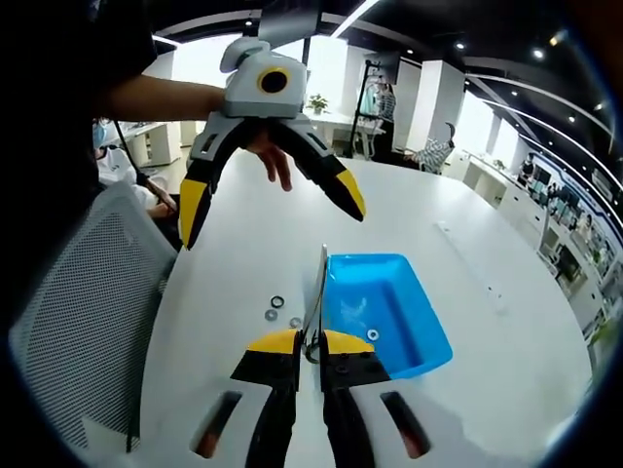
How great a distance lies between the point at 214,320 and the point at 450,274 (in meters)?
0.408

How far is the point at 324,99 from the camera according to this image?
262.5 cm

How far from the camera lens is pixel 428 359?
18.4 cm

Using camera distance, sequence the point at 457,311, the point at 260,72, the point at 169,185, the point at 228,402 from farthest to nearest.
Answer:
the point at 169,185 → the point at 457,311 → the point at 260,72 → the point at 228,402

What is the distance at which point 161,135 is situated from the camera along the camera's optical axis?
2224mm

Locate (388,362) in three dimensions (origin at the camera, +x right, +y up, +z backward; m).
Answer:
(0.090, -0.147, -0.201)

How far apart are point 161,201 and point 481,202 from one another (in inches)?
58.75

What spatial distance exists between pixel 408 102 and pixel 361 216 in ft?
15.015

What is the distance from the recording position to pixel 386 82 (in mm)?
1358

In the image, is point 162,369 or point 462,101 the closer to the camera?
point 162,369

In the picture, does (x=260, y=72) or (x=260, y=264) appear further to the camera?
(x=260, y=264)

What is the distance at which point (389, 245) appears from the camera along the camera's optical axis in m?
0.382

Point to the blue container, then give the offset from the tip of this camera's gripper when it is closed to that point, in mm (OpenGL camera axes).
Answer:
[401,323], offset (116, -53, -119)

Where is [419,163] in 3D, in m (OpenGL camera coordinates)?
(1.170, 0.827, -1.950)

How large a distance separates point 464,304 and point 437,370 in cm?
14.7

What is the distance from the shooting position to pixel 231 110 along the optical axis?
14.9 centimetres

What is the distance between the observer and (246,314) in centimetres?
23.6

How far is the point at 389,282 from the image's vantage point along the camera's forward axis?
294mm
